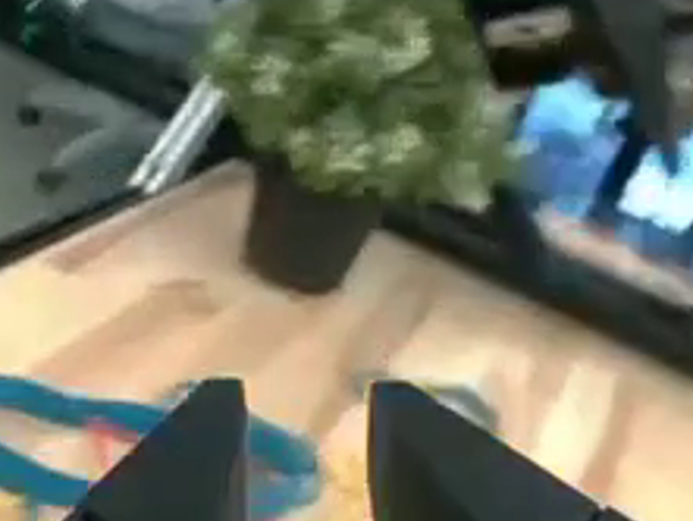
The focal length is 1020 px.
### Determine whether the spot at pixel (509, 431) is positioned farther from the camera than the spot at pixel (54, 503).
yes

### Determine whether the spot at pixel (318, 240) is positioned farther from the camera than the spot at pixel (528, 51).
yes

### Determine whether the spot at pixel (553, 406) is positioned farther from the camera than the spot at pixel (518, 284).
no

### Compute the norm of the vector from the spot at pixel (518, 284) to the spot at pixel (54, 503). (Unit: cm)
around 40.6 cm

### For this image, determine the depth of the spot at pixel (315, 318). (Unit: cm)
around 58.0 cm

